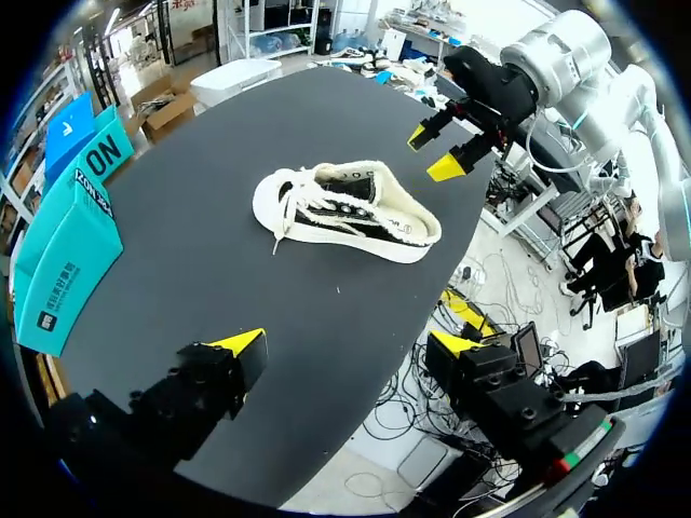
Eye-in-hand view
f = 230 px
Pixel (377, 391) is at a depth of 24.2 centimeters.
From the lens, pixel (316, 283) is about 29.0 centimeters away.
Along the camera's viewing axis, pixel (346, 336) is 26.7 centimeters out.
Measured from the camera, pixel (454, 263) is 33.5 centimeters away.
Measured in 3D, the distance from pixel (204, 246) to pixel (346, 336) is 23.5 centimeters.
The depth of pixel (234, 146) is 38.1 centimeters.
